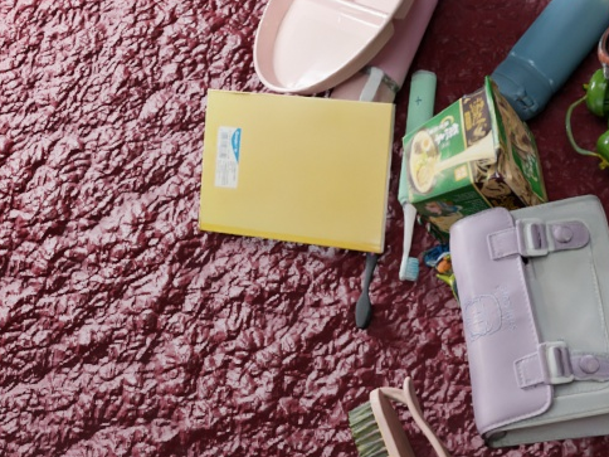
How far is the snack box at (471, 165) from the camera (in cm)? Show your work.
Edge pixels: (404, 204), (526, 124)
Actual size across the line of sight ~ 13.7 cm
Size in pixels = sqrt((526 - 404)**2 + (204 - 124)**2) = 146 px
Focal length ~ 1150 px
Distance from the camera = focal length * actual size / size in pixels = 1150 * 13.7 / 146 = 107.9 cm
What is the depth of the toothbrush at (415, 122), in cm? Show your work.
Edge pixels: (423, 70), (403, 280)
Actual size across the line of sight ~ 20.8 cm
Size in pixels = sqrt((423 - 403)**2 + (280 - 70)**2) = 211 px
Distance from the camera = focal length * actual size / size in pixels = 1150 * 20.8 / 211 = 113.4 cm
